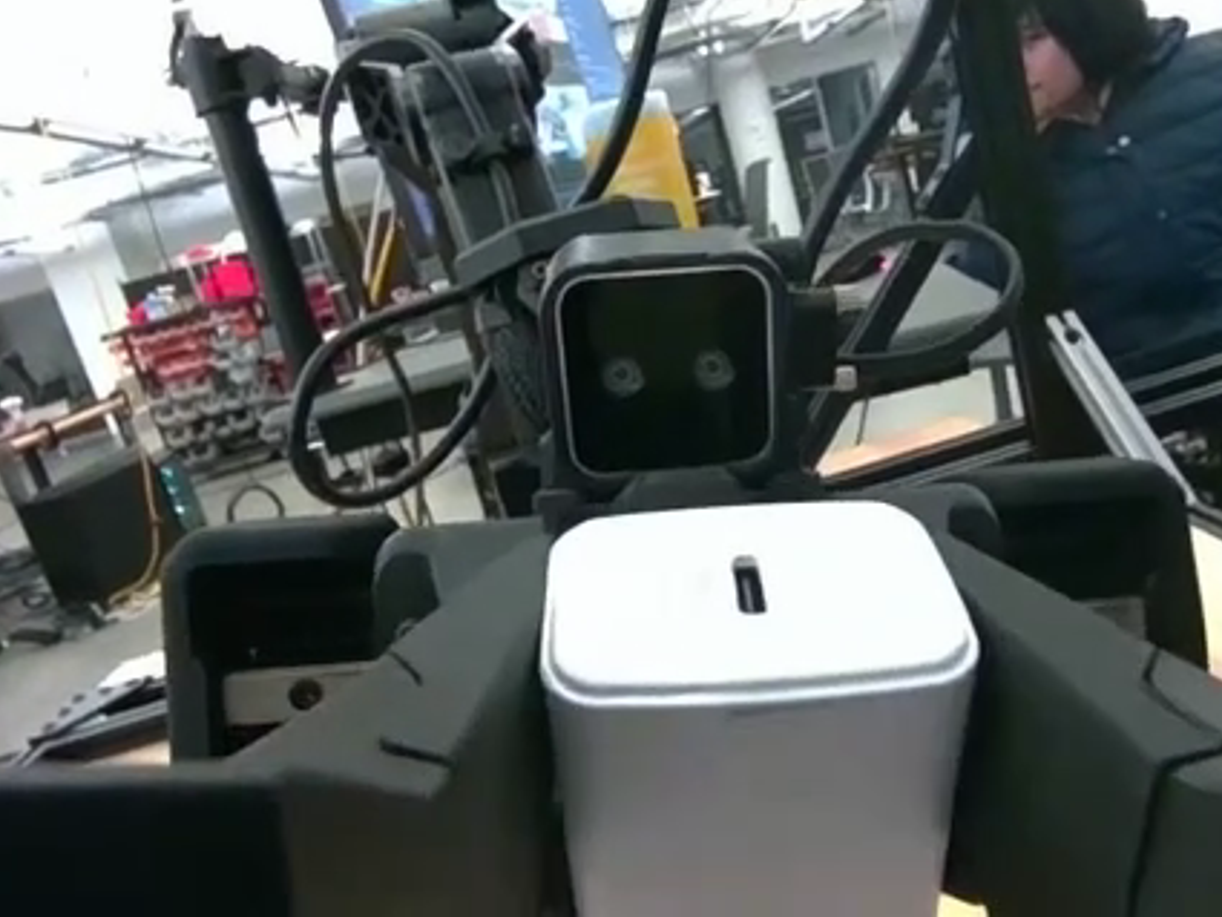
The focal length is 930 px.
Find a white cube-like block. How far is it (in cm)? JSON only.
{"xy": [760, 648], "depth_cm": 7.5}
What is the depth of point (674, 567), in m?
0.08
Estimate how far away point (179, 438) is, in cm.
502.9
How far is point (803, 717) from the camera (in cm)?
7.3
